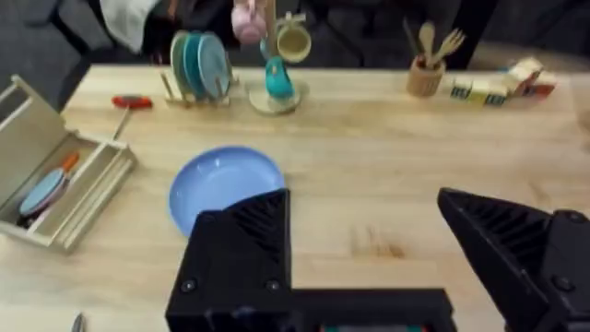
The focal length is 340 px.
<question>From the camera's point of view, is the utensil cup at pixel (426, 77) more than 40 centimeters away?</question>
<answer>Yes.</answer>
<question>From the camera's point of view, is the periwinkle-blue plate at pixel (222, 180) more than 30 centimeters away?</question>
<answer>Yes.</answer>
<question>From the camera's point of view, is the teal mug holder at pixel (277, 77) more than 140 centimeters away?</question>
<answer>No.</answer>
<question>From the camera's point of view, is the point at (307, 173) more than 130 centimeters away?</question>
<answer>No.</answer>
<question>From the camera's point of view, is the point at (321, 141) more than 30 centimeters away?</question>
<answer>Yes.</answer>
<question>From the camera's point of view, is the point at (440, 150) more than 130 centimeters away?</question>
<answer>No.</answer>
